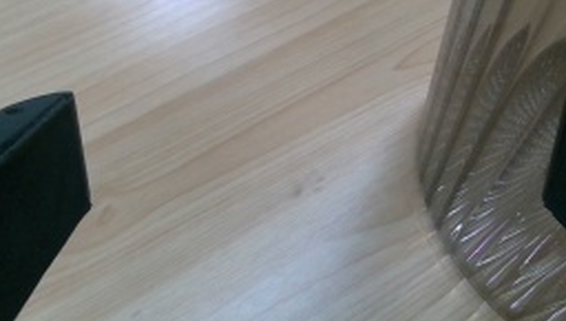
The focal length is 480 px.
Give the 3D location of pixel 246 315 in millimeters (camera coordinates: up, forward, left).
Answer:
(-59, 190, 14)

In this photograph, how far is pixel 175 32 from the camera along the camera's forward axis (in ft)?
0.868

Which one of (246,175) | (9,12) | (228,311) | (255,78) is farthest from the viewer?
(9,12)

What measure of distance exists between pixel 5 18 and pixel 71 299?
0.577ft

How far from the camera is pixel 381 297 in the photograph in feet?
0.627

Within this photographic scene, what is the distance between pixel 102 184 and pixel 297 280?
98 mm

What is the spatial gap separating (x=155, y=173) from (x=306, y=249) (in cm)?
7.7

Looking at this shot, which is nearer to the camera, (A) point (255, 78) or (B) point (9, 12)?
(A) point (255, 78)

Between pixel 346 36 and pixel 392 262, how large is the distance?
0.125 m

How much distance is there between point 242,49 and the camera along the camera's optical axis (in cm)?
25.7

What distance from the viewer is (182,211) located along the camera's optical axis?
0.212m

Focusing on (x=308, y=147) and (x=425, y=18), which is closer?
(x=308, y=147)

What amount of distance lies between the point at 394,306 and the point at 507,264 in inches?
1.97

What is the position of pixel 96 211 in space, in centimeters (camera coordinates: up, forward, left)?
(-2.2, 21.4, 8.2)

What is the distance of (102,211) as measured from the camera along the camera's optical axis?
0.701 ft

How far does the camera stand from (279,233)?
0.206 m

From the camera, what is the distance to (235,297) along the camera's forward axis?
0.634 ft

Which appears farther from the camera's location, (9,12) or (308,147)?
(9,12)

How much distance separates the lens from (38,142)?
0.241 ft

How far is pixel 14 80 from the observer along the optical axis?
0.251 m

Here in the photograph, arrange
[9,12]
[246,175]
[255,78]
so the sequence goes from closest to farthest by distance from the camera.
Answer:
[246,175]
[255,78]
[9,12]

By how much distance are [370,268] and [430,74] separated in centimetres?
10.8

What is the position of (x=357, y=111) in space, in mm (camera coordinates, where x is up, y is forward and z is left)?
(24, 234, -36)
